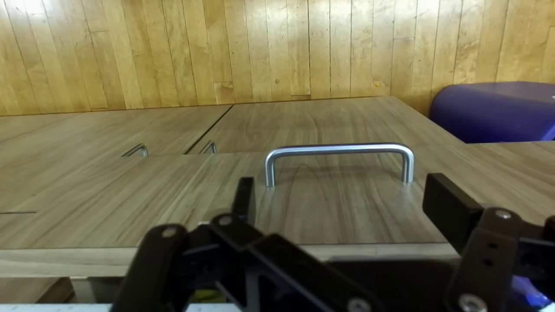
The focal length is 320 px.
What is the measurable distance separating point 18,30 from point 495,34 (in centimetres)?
134.6

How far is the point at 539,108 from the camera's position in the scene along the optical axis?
51.7 centimetres

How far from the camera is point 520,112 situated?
54.2 centimetres

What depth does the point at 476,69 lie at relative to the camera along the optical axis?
883 millimetres

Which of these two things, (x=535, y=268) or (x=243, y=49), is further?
(x=243, y=49)

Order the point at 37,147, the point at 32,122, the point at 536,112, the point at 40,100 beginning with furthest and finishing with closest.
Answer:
the point at 40,100, the point at 32,122, the point at 37,147, the point at 536,112

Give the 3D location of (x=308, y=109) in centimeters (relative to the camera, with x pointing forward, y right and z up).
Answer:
(75.0, 6.7, 10.1)

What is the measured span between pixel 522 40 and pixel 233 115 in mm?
799

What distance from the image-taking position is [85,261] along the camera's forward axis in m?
0.199

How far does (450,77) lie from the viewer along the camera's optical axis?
35.25 inches

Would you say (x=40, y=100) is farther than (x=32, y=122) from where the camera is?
Yes

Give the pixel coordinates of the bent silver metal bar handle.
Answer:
[338,150]

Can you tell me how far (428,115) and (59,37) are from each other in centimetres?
110.7

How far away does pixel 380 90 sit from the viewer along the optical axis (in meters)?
0.917

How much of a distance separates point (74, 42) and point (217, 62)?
0.425 meters

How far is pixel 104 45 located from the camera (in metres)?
0.926

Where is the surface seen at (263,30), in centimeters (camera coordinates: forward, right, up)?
(88.1, -4.8, 34.0)

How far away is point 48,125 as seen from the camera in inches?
30.55
